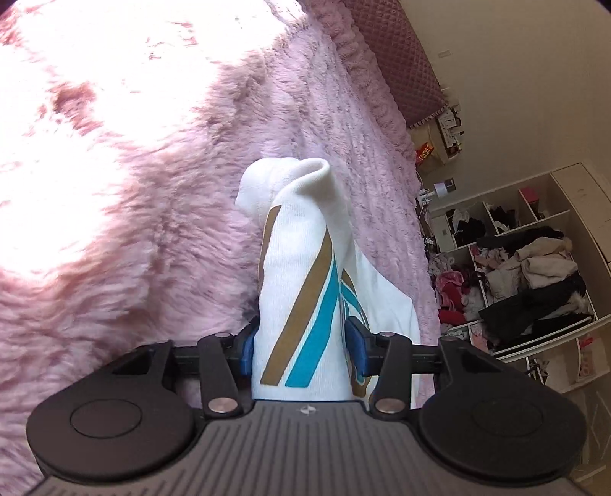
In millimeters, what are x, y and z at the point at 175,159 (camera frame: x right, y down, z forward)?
(-59, -43, 115)

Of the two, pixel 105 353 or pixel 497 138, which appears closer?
pixel 105 353

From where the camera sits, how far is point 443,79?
5.847 feet

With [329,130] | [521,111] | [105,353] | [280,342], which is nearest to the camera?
[105,353]

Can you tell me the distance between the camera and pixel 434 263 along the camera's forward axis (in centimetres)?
264.1

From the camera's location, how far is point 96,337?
0.219ft

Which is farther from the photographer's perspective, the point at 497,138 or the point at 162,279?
the point at 497,138

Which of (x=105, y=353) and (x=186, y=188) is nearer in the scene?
(x=105, y=353)

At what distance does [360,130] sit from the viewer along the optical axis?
0.67 meters

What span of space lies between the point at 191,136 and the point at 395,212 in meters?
0.60

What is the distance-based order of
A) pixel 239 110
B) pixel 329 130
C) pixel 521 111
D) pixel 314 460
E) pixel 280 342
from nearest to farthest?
pixel 314 460 < pixel 280 342 < pixel 239 110 < pixel 329 130 < pixel 521 111

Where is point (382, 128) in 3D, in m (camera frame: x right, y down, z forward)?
(0.403, -0.677, 1.399)

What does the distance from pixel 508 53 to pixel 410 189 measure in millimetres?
1718

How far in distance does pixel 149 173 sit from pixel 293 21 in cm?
62.8

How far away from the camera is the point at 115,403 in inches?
2.03

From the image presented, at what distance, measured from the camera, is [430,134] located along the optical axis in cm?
191.4

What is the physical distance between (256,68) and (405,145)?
152.3cm

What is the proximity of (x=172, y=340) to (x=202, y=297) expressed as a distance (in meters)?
0.03

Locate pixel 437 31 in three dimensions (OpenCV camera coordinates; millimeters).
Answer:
(969, -1658, 1471)

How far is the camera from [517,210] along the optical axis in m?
2.64

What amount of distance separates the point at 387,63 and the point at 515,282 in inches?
81.32

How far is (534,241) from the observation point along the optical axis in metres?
2.03

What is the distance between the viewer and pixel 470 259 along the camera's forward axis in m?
2.56
